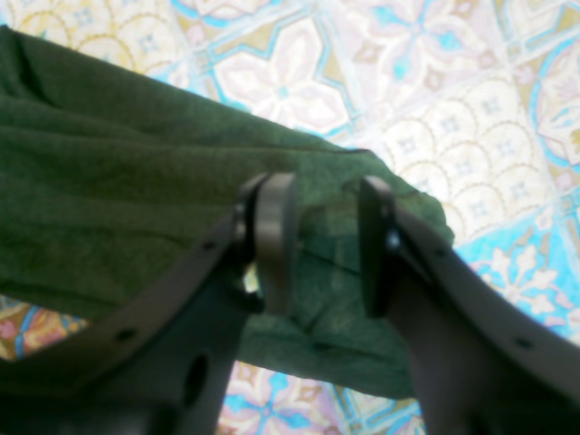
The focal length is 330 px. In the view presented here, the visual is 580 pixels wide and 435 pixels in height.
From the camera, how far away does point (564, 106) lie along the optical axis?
0.627 ft

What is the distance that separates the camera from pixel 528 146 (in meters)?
0.195

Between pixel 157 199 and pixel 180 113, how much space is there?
0.053 meters

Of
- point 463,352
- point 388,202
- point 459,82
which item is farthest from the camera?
point 459,82

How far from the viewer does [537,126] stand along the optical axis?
193 mm

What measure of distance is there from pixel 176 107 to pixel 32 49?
0.291 ft

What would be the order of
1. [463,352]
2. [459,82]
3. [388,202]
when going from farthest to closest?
[459,82] → [388,202] → [463,352]

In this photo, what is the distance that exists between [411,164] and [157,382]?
182 mm

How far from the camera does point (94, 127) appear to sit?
20.4 centimetres

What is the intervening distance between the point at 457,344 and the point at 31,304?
253 mm

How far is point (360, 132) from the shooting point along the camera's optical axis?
7.87 inches

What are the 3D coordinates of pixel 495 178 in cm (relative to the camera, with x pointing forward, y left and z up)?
(19.8, -13.0, 2.5)

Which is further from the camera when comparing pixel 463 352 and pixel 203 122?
pixel 203 122

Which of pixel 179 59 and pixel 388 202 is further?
pixel 179 59

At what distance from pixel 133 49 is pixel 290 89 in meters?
0.094

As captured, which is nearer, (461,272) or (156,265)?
(461,272)

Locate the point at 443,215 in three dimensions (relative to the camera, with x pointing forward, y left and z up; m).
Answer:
(0.197, -0.096, 0.001)

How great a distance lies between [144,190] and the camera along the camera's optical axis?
205mm

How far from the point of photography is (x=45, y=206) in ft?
0.683

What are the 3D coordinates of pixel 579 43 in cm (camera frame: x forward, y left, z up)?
(18.7, -17.9, 10.8)

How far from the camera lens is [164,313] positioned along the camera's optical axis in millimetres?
64

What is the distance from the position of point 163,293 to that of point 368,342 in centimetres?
13.6

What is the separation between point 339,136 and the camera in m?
0.201
